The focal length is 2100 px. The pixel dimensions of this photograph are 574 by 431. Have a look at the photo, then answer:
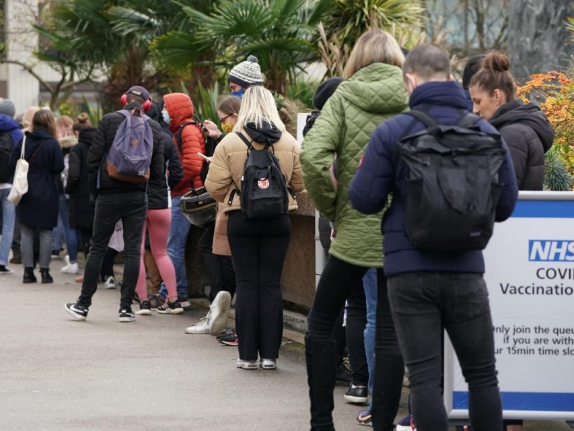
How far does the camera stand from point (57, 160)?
23.5 meters

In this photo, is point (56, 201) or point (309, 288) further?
point (56, 201)

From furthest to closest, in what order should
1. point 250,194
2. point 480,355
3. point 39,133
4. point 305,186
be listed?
1. point 39,133
2. point 250,194
3. point 305,186
4. point 480,355

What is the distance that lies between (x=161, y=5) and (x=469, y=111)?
22.0 metres

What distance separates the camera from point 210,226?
17.4 metres

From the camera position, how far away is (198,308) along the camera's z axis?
1987cm

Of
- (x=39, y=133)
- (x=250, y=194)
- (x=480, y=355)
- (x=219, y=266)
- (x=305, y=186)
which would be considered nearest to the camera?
(x=480, y=355)

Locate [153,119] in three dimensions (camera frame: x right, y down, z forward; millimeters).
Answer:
(-1225, -878, 19179)

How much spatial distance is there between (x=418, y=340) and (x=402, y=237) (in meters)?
0.41

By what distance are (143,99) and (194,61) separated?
405 inches

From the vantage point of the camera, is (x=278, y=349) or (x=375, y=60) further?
(x=278, y=349)

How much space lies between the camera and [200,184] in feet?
62.6

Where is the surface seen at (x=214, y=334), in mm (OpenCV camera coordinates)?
(-581, 949, 16750)

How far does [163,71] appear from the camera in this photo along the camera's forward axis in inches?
1253

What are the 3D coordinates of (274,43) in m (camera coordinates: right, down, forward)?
(-0.15, -2.07, 25.23)

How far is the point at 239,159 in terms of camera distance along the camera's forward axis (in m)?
13.7

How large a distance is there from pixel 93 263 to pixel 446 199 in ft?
34.4

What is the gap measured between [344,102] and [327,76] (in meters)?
15.6

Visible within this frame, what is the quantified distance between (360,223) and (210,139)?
8.90 metres

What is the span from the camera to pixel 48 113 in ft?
75.9

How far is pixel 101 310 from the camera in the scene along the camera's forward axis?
64.7ft

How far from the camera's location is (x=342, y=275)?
31.8ft
